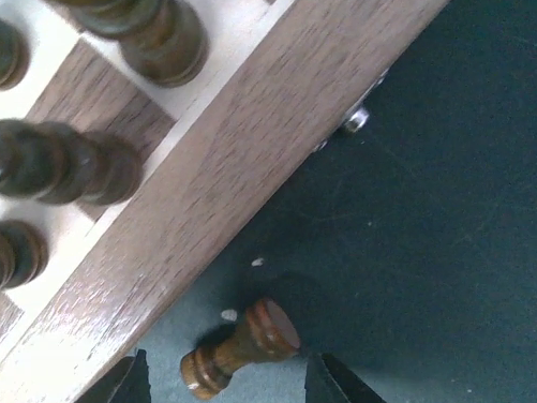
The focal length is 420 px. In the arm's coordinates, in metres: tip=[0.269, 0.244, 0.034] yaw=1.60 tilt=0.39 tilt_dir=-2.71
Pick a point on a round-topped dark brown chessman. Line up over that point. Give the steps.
Round-topped dark brown chessman: at (266, 338)
Spot straight below the gripper: (236, 353)
Error right in the picture ~ 0.008 m
Error up in the picture ~ 0.006 m
Picture right, in the arm's axes = (cos(yaw), sin(yaw)) = (cos(1.60), sin(1.60)) = (-0.029, 1.000)
Picture up, in the arm's axes = (-sin(yaw), cos(yaw)) = (-1.000, -0.029)
Move = error right * picture right + error up * picture up = 0.008 * (-0.029, 1.000) + 0.006 * (-1.000, -0.029) = (-0.006, 0.008) m
Goal = tip + move = (0.269, 0.244) + (-0.006, 0.008) = (0.263, 0.252) m
Distance to move = sqrt((-0.006)**2 + 0.008**2) = 0.010 m
Lined up before moving (within 0.02 m)? 0.010 < 0.02, so yes
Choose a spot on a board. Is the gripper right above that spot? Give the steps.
Board: at (301, 42)
Spot straight below the gripper: (236, 353)
Error right in the picture ~ 0.016 m
Error up in the picture ~ 0.073 m
Picture right, in the arm's axes = (cos(yaw), sin(yaw)) = (cos(1.60), sin(1.60)) = (-0.029, 1.000)
Picture up, in the arm's axes = (-sin(yaw), cos(yaw)) = (-1.000, -0.029)
Move = error right * picture right + error up * picture up = 0.016 * (-0.029, 1.000) + 0.073 * (-1.000, -0.029) = (-0.073, 0.014) m
Goal = tip + move = (0.269, 0.244) + (-0.073, 0.014) = (0.196, 0.258) m
Distance to move = sqrt((-0.073)**2 + 0.014**2) = 0.074 m
Lined up (within 0.02 m)? 0.074 >= 0.02, so no
